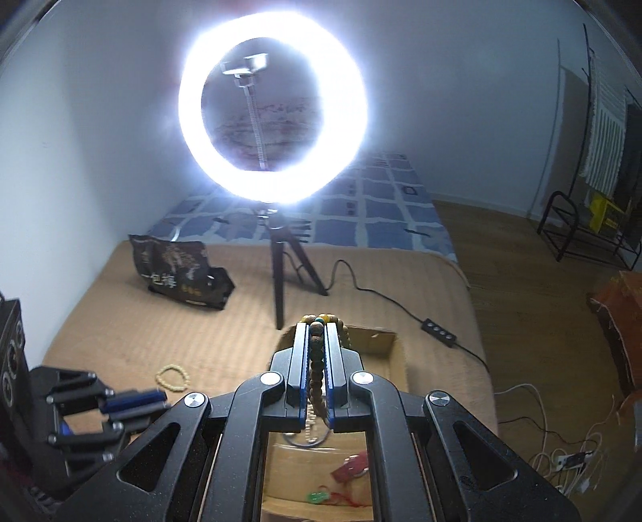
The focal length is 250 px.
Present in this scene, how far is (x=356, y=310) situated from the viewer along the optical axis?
1.459 ft

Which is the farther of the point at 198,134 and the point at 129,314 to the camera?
the point at 129,314

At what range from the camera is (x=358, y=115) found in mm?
213

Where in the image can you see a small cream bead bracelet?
[171,378]

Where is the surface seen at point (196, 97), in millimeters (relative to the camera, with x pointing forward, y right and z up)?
(247, -161, 229)

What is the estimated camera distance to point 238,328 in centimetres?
41.8

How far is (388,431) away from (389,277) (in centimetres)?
47.1

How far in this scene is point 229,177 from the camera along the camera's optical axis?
31.9cm

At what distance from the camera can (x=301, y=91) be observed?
21.5cm

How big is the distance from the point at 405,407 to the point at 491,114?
5.737ft

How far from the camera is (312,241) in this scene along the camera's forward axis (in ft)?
2.05

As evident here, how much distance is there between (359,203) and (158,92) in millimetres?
872

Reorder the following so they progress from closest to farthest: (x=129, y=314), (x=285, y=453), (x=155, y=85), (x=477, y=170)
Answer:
(x=285, y=453)
(x=129, y=314)
(x=155, y=85)
(x=477, y=170)

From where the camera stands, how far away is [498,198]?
1.37m

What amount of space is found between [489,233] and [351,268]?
121.3cm

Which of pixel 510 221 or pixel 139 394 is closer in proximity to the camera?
pixel 139 394

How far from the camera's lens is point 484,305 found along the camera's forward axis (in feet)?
2.72

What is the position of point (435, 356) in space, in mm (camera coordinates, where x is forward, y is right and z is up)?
(355, 199, -148)

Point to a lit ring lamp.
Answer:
[272,117]

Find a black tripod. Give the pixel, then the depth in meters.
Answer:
(277, 265), 0.386 meters
